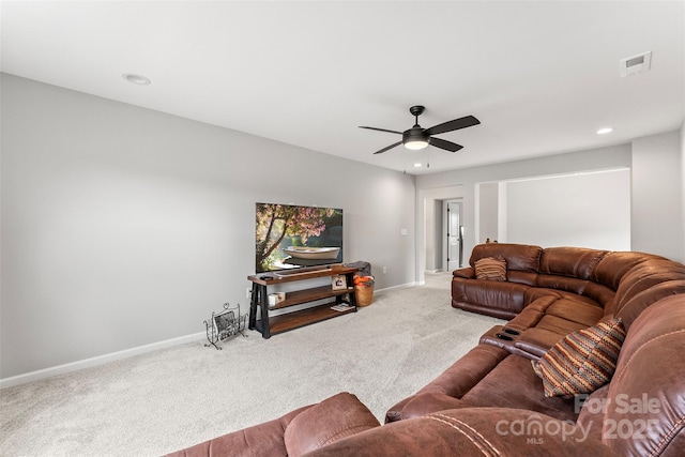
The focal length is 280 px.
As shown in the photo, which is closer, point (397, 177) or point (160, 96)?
point (160, 96)

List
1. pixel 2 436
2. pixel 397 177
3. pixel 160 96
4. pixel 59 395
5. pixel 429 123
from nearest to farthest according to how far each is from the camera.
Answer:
pixel 2 436 < pixel 59 395 < pixel 160 96 < pixel 429 123 < pixel 397 177

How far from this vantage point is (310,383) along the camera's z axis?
2.30 meters

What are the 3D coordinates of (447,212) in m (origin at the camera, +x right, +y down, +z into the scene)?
(3.16, -0.48, 8.55)

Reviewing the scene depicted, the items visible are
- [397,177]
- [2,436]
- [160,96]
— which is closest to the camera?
[2,436]

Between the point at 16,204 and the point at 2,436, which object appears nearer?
the point at 2,436

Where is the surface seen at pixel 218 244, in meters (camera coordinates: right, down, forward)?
(-1.47, 0.19, 3.39)

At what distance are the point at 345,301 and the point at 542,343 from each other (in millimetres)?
3168

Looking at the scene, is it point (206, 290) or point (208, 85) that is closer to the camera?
point (208, 85)

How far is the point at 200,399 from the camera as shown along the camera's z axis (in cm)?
209

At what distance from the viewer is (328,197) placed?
460cm

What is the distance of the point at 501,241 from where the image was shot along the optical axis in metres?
6.89

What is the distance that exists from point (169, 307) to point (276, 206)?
1.64m

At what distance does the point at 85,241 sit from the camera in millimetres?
2582

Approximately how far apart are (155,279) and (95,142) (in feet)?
4.62

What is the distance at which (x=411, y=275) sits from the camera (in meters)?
6.19

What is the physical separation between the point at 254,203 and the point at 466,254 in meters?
4.15

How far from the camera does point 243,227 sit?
361 centimetres

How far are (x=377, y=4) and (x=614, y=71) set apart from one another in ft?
6.59

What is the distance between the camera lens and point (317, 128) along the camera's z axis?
137 inches

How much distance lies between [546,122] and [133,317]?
489cm

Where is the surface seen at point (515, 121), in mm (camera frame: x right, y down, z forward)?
(1952, -1208, 3217)

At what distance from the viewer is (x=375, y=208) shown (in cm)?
539
